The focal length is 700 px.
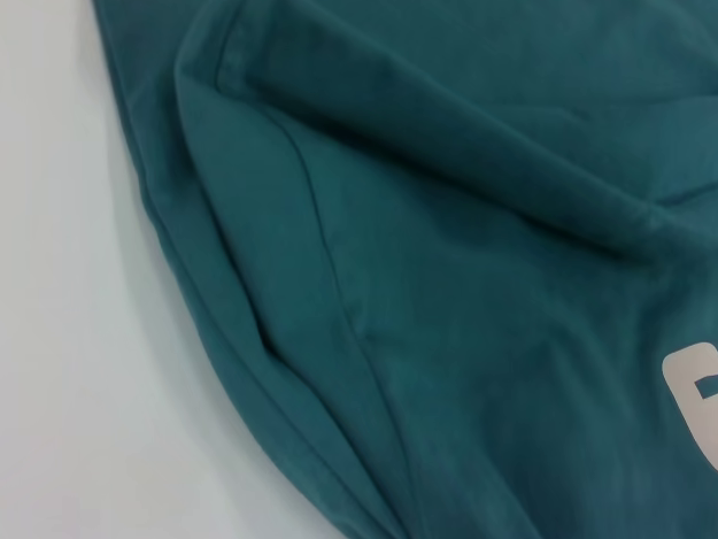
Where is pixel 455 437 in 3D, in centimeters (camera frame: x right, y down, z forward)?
(2.9, 5.1, 21.4)

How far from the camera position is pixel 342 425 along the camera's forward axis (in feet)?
0.670

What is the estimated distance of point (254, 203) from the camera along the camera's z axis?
21.5 cm

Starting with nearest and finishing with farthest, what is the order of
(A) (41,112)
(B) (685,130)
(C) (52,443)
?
1. (C) (52,443)
2. (A) (41,112)
3. (B) (685,130)

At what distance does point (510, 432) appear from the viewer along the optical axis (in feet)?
0.743

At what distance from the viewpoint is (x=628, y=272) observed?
10.73 inches

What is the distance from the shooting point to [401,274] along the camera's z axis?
0.233m

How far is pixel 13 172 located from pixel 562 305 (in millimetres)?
186

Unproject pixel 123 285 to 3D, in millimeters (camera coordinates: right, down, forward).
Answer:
(-70, 5, 207)

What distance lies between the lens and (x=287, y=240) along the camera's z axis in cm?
21.5

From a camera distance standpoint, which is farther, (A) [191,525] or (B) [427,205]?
(B) [427,205]

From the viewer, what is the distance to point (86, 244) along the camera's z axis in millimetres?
208

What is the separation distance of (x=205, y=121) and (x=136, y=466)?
10.4cm

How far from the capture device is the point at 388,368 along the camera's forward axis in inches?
8.44

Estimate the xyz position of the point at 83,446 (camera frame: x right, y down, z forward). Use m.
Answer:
(-0.072, 0.046, 0.184)

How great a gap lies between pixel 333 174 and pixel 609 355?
0.385ft

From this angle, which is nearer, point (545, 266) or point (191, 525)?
point (191, 525)

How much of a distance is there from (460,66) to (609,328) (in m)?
0.119

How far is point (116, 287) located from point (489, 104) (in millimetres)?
162

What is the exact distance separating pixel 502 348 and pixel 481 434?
32mm

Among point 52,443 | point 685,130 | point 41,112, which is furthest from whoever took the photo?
point 685,130

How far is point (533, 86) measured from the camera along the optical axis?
0.981ft

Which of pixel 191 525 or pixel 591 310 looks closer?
pixel 191 525
